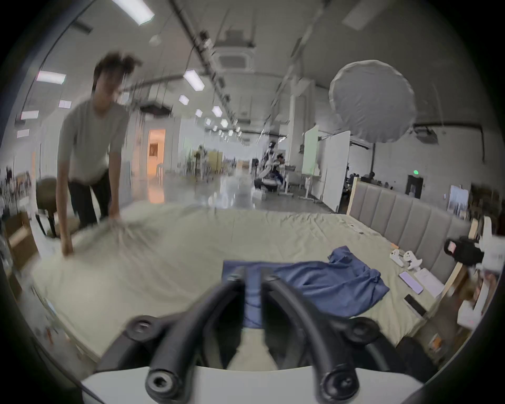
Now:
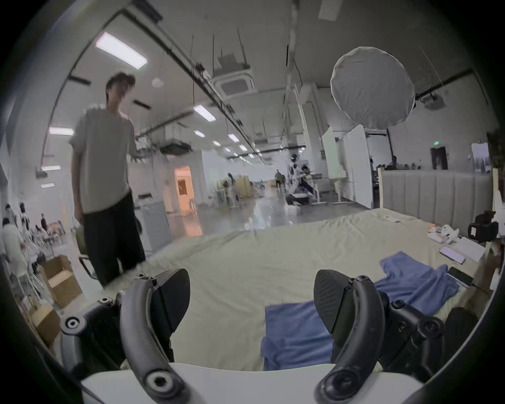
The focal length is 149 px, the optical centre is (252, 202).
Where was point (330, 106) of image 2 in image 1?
[322, 106]
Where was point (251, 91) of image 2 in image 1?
[248, 70]
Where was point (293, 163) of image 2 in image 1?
[270, 150]
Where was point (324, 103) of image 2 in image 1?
[317, 102]
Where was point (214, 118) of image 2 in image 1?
[202, 88]
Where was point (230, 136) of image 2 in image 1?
[213, 109]
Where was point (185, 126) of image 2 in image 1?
[170, 89]
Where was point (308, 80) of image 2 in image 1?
[309, 75]
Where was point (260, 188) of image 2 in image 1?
[231, 166]
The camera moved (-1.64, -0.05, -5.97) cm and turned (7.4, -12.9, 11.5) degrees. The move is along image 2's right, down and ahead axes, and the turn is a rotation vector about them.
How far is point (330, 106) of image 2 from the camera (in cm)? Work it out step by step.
Match in image 1: (322, 106)
Lens distortion: too large to triangulate
Depth ~ 554.5 cm
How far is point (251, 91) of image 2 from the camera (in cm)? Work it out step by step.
Match in image 1: (248, 70)
Lens distortion: too large to triangulate
Depth ~ 318.6 cm
